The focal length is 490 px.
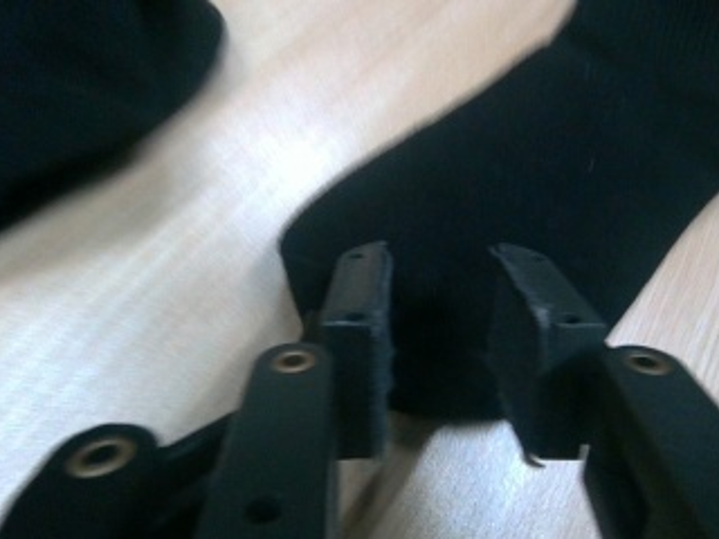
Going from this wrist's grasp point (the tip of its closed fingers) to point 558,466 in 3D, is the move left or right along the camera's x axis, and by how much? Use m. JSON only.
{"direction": "right", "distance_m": 0.028}

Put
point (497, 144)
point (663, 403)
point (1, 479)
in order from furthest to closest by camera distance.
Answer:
point (497, 144)
point (1, 479)
point (663, 403)

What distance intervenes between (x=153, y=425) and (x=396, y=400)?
0.169 ft

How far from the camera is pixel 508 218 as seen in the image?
131mm

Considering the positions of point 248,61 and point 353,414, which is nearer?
point 353,414

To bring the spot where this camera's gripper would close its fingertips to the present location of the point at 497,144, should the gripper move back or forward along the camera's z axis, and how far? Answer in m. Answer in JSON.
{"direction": "forward", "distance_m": 0.039}

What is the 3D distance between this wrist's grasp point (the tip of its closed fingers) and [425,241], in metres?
0.015

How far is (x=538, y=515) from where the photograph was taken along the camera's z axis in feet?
0.345

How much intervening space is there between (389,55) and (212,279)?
0.333 ft

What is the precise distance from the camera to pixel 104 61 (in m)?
0.121

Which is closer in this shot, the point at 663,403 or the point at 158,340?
the point at 663,403

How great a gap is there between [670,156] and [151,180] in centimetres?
16.6

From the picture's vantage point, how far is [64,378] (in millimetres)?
107

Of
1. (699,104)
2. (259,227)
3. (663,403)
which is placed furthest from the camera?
(699,104)

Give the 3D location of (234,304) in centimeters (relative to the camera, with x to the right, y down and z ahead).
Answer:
(-3.0, 0.8, 12.0)

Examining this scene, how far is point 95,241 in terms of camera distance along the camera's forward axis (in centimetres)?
12.3

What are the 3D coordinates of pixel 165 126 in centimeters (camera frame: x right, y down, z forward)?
(-5.5, -4.0, 14.1)

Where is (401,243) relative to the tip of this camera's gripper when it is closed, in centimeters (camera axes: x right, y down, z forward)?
(-0.8, -1.3, 0.5)

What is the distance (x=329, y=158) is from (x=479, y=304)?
65 mm

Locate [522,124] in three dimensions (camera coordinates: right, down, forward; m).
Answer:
(0.054, -0.048, 0.158)

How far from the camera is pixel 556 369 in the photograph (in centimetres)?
7.0

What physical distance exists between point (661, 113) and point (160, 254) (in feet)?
0.569

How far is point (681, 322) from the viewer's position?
5.30 inches

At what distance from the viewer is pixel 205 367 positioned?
112 mm

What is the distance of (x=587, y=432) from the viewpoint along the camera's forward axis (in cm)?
7.0

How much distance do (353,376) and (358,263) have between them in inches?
0.96

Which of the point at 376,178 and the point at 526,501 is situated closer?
the point at 526,501
